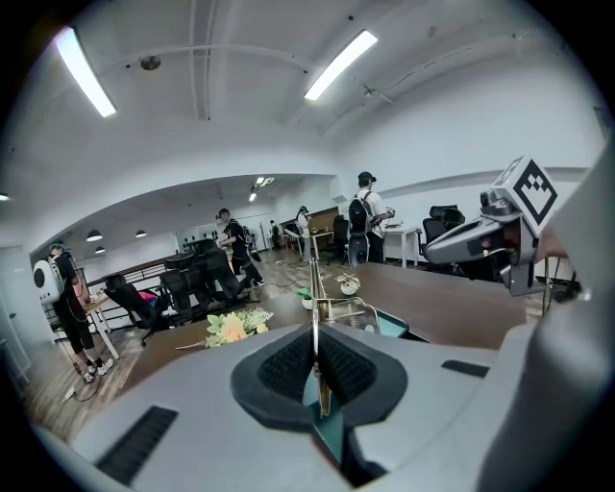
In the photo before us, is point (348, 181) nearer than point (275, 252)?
Yes

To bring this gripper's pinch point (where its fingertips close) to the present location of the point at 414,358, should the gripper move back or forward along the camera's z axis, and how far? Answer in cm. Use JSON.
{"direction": "back", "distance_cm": 6.4}

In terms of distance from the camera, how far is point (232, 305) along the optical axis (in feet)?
5.966

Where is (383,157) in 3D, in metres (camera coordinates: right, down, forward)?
(1.339, -1.649, 2.200)

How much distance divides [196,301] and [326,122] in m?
3.954

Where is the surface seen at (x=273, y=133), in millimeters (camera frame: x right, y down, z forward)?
(-725, -2291, 2389)

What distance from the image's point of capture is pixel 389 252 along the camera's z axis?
2821 mm

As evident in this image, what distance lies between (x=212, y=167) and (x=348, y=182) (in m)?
2.715

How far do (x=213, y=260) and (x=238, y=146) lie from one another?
2.105 meters

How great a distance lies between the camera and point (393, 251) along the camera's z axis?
273.2 centimetres

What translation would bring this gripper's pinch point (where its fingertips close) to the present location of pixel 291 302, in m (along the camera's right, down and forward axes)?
(-0.083, 0.169, 0.459)

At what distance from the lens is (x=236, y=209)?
4.531 m

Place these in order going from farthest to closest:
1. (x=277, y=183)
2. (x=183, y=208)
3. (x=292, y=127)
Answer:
(x=277, y=183) → (x=183, y=208) → (x=292, y=127)

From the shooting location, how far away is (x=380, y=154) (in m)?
2.235

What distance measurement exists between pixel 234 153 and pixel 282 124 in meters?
1.224

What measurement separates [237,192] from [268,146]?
2665 millimetres

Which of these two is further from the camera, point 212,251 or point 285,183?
point 285,183

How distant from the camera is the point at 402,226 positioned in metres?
2.359

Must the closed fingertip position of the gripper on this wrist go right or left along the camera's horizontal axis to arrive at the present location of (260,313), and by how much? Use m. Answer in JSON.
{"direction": "left", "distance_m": 0.166}

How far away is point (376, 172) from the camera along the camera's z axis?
243.4 cm

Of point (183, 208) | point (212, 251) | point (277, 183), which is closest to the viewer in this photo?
point (212, 251)

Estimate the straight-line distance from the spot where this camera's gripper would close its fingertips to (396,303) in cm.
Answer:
44.5

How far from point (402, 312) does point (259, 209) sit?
17.167 feet

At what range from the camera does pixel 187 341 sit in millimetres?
356

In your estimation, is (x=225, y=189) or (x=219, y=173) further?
(x=225, y=189)

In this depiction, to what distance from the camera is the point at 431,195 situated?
181.6 cm

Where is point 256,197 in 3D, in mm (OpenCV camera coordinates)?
(-1904, -1794, 4795)
